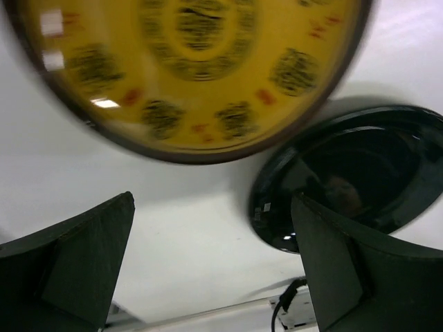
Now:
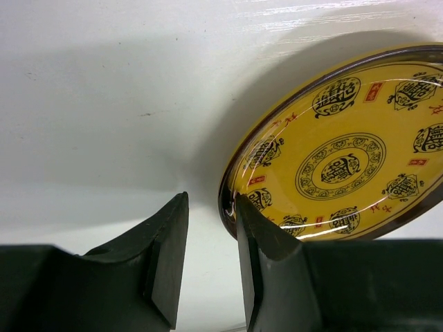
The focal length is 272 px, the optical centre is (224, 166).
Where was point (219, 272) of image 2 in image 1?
[193, 227]
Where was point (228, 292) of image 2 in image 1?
[215, 253]
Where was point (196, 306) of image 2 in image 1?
[189, 271]
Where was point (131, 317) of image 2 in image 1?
on the gripper
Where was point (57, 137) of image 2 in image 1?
out of view
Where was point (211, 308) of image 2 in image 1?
[207, 274]
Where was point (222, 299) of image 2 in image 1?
[213, 262]
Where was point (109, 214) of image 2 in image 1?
[48, 158]
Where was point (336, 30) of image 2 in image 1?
out of view
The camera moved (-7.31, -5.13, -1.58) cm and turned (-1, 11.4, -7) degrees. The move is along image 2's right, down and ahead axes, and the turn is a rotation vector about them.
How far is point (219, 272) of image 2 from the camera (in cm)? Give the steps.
Match in image 1: (193, 227)
Lens distortion: small
With the camera's turn undone = (193, 227) rotated by (1, -11.4, 7) degrees = (129, 217)
Disparity in x = 129 - 219 = -90 px
Pixels from centre = 129 - 224 = -95 px
Depth = (focal length × move right - pixels from centre × move ahead) / disparity = (272 × (-7.31) - (-95) × (-1.58)) / (-90) = (-1988.32 - 150.1) / (-90) = -2138.42 / (-90) = 23.8 cm
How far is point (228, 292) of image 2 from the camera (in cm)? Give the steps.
Match in image 1: (215, 253)
Lens distortion: small
With the camera's turn undone = (215, 253) rotated by (1, -11.4, 7) degrees = (149, 245)
Disparity in x = 149 - 228 = -79 px
Pixels from centre = 149 - 224 = -75 px
Depth = (focal length × move right - pixels from centre × move ahead) / disparity = (272 × (-7.31) - (-75) × (-1.58)) / (-79) = (-1988.32 - 118.5) / (-79) = -2106.82 / (-79) = 26.7 cm
